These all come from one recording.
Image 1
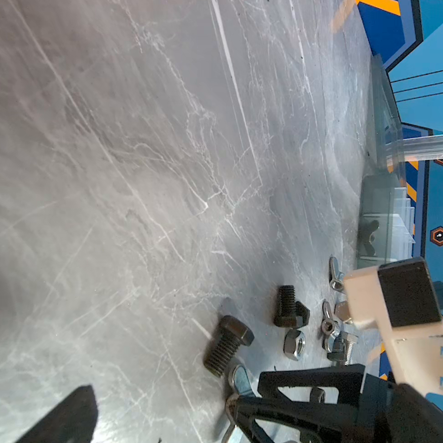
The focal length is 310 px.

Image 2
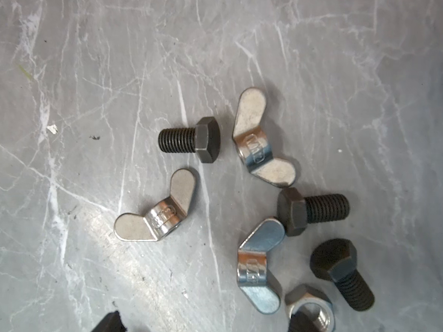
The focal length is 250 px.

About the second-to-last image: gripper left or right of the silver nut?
Left
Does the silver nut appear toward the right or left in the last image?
Right
